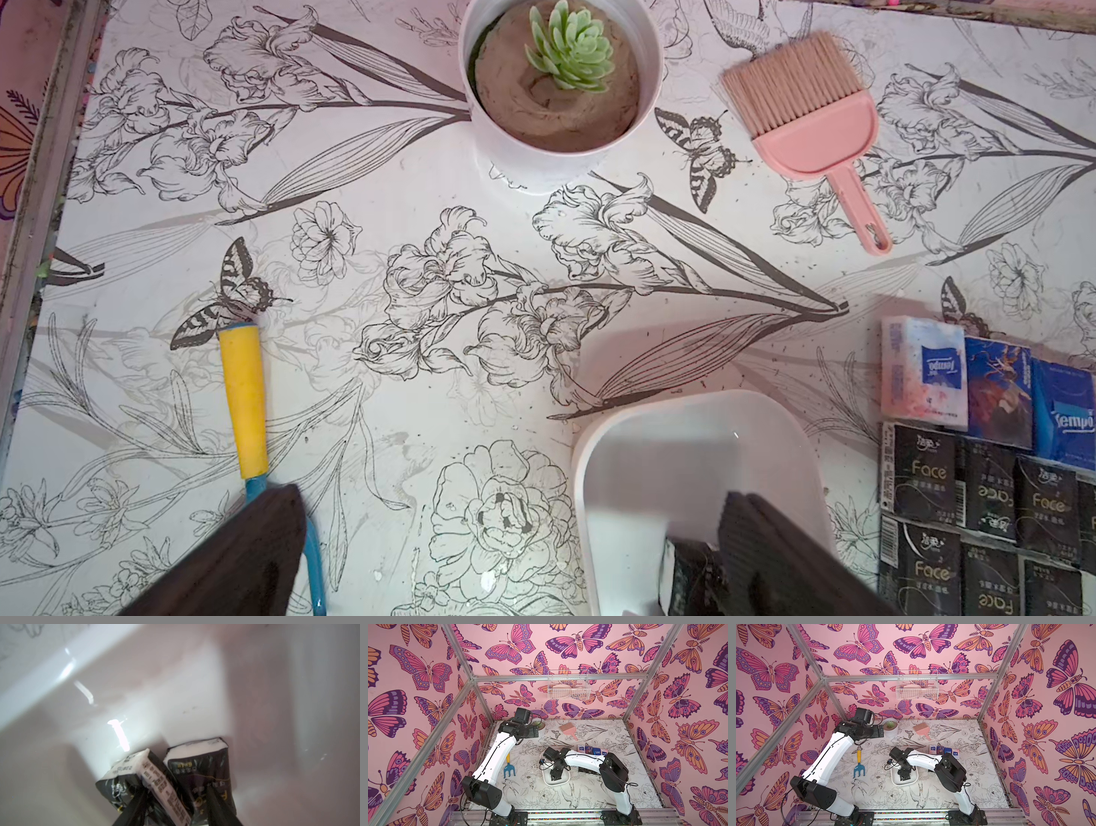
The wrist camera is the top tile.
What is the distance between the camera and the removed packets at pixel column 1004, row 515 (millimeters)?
337 millimeters
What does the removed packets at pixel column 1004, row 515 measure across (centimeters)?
4.0 centimeters
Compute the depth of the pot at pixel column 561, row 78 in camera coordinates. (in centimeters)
27.5 centimeters
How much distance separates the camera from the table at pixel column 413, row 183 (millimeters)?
376 millimeters
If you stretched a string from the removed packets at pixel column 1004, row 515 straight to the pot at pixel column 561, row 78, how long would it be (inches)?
17.6 inches
